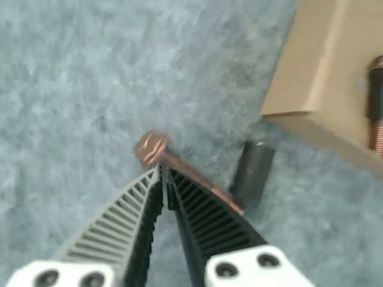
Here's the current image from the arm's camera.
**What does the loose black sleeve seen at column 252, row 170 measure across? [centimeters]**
Measured across, the loose black sleeve seen at column 252, row 170 comes to 1.8 centimeters.

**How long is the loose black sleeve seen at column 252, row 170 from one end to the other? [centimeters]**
The physical length of the loose black sleeve seen at column 252, row 170 comes to roughly 3.9 centimeters.

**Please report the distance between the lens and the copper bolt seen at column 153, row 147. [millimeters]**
The distance between the lens and the copper bolt seen at column 153, row 147 is 133 millimeters.

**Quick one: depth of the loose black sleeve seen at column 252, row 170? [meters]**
The estimated depth of the loose black sleeve seen at column 252, row 170 from the camera is 0.152 meters.

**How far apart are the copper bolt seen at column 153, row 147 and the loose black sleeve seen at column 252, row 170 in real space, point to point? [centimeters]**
The copper bolt seen at column 153, row 147 and the loose black sleeve seen at column 252, row 170 are 5.8 centimeters apart.

